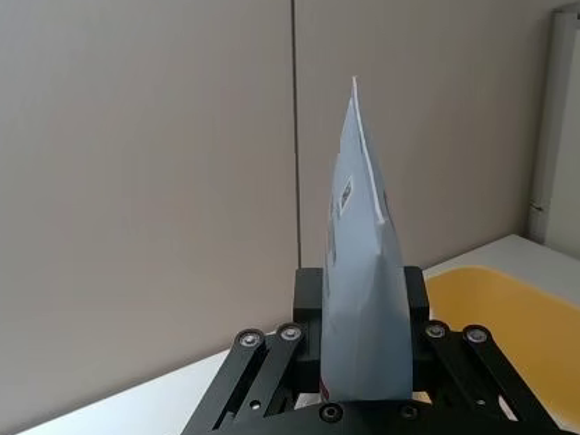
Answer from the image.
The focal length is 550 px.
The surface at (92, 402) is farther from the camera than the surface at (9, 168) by 12.1 centimeters.
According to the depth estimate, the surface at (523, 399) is 13.4 centimeters from the camera.
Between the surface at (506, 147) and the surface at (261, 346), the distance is 76.0 centimeters.
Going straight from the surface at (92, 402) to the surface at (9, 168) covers 25.4 centimeters.
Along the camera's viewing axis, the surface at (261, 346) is 15.3 centimeters out.
